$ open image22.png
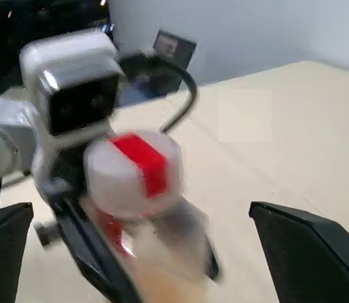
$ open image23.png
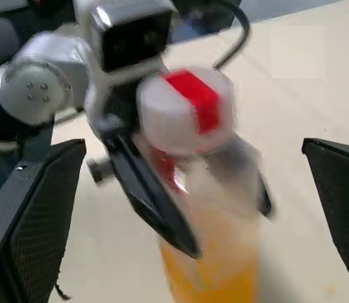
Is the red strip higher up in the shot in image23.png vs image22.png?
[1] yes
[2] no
1

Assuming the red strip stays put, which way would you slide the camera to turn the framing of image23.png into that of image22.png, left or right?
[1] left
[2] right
2

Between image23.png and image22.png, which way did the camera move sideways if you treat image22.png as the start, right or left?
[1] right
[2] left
2

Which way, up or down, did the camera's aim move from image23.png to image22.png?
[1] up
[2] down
1

